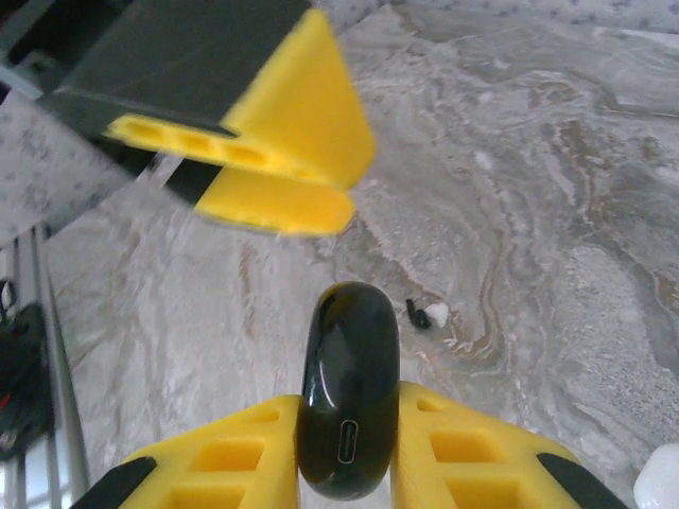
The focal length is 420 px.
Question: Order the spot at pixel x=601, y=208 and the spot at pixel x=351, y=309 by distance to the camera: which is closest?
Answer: the spot at pixel x=351, y=309

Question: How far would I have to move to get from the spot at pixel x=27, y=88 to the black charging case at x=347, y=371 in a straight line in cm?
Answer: 9.6 cm

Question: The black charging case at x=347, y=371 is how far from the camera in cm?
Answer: 7.8 cm

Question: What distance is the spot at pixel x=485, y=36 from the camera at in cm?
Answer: 56.6 cm

